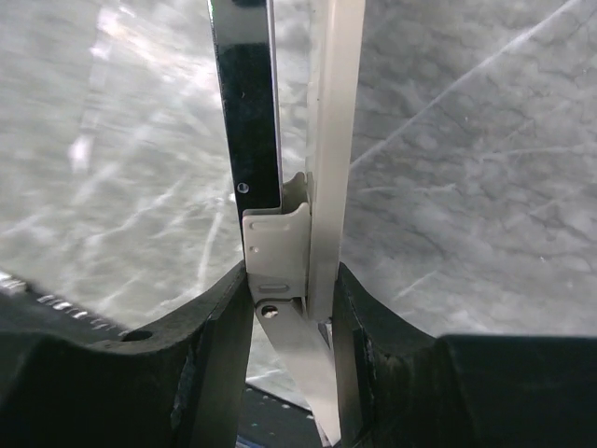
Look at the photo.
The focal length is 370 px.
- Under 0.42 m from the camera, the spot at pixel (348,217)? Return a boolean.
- True
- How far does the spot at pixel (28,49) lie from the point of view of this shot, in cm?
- 17.2 cm
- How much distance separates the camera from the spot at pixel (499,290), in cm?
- 20.0 cm
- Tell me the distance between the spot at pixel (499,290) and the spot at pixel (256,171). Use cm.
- 16.1 cm
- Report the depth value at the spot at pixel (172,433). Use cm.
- 6.7 cm
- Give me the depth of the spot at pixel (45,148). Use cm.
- 19.6 cm
